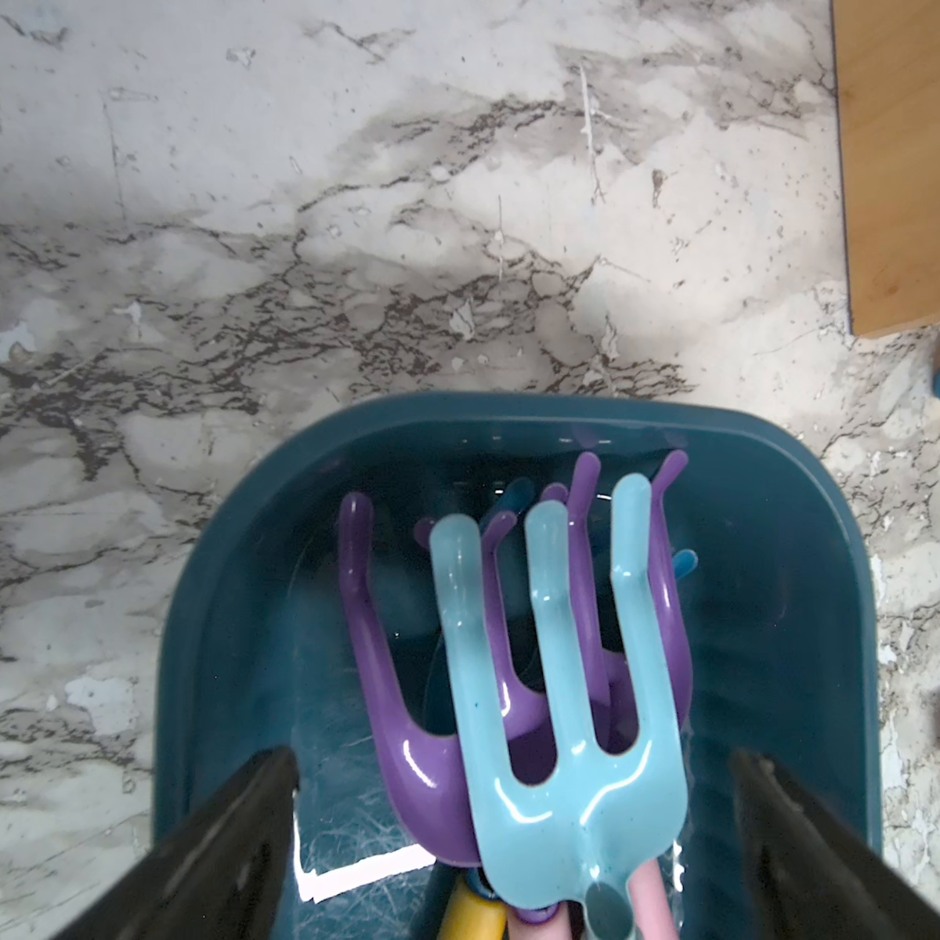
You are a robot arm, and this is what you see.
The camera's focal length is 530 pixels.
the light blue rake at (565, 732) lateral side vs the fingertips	right
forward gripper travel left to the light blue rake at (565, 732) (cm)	2
